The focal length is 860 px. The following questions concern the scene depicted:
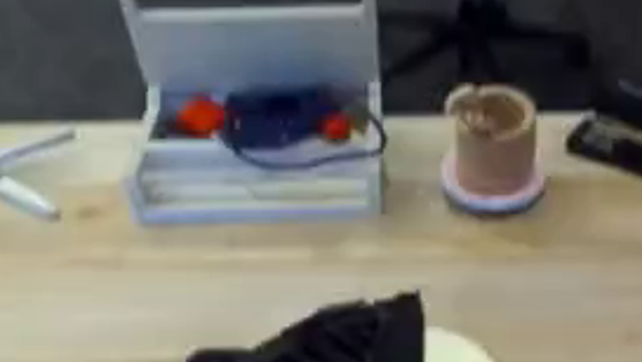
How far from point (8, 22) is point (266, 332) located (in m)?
2.691

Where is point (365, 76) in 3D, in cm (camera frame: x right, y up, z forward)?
(3.7, 8.2, 68.5)

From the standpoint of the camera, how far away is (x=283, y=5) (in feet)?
2.201

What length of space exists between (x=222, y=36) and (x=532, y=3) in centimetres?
227.5

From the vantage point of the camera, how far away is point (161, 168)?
0.666 metres

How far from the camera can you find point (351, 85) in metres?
0.695

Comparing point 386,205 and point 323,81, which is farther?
point 323,81

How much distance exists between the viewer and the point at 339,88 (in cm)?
69.5

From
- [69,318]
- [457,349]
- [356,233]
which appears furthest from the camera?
[356,233]

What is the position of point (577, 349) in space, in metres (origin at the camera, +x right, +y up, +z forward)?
(0.161, -0.105, 0.517)

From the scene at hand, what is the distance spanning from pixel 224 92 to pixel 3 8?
8.544 feet

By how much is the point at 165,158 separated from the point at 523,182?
26.7cm

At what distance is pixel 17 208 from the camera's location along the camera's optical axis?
68.7 centimetres

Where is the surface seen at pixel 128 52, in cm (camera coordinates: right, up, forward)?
(-57.9, 38.6, 275.1)

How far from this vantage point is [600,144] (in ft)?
2.165

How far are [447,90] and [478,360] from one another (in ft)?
6.126

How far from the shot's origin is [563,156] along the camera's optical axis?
0.674 meters

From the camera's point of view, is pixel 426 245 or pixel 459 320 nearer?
pixel 459 320

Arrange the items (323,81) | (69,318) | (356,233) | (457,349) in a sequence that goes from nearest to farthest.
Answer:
(457,349), (69,318), (356,233), (323,81)

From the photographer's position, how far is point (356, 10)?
63.8 cm

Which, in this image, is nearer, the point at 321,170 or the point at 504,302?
the point at 504,302

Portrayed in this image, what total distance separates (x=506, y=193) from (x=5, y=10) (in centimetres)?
276.1

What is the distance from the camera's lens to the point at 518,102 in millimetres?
613
